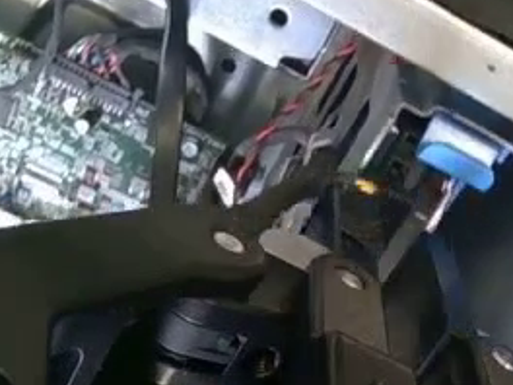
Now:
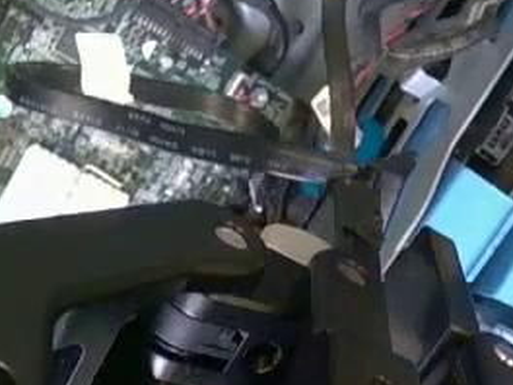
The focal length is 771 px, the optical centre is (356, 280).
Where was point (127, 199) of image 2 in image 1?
hidden
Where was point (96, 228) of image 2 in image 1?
on the gripper
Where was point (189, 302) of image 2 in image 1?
moved
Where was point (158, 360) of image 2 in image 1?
on the gripper
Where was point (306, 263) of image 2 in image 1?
on the gripper
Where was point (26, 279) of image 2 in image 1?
on the gripper
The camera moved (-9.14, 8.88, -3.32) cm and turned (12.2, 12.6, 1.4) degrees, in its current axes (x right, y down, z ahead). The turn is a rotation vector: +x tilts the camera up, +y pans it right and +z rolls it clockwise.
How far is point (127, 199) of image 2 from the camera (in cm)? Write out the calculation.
Match in image 1: hidden, so can't triangulate
Depth ≈ 32.0 cm
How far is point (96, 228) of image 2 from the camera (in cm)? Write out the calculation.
Match in image 1: it moves with the camera, so can't triangulate
Depth ≈ 9.7 cm
